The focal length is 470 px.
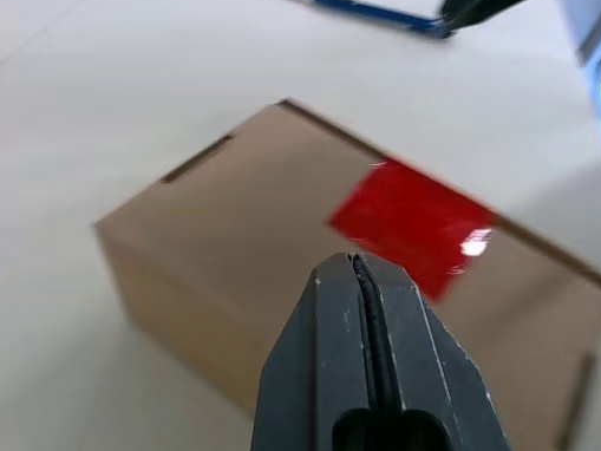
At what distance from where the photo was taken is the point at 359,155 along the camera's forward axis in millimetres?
172

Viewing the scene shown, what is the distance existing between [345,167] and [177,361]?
0.305ft

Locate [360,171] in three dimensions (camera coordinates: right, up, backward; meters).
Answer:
(0.021, 0.019, -0.165)

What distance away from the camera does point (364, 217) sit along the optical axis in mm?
149

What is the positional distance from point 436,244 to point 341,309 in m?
0.084

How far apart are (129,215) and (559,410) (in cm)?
12.7

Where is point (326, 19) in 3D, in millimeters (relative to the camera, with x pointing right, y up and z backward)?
(20, 156, -354)

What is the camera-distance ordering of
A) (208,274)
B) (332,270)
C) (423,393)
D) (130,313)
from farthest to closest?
(130,313) → (208,274) → (332,270) → (423,393)

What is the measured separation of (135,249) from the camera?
131 millimetres

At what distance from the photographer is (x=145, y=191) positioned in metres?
0.146

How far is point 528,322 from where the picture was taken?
0.419ft

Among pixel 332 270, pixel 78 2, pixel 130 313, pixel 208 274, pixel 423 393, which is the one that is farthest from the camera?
pixel 78 2

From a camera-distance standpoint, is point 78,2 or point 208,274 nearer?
point 208,274

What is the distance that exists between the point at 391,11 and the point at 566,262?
0.278m

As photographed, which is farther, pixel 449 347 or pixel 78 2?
pixel 78 2

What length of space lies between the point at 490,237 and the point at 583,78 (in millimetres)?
263

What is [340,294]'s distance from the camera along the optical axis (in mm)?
71

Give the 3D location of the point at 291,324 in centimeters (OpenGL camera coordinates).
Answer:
(-0.1, -1.5, -7.0)

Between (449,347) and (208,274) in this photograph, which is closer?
(449,347)

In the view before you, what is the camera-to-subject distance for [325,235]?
0.142 m

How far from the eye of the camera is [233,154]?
0.164m

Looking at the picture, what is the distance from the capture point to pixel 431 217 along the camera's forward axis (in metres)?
0.151

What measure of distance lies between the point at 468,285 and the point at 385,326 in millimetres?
78
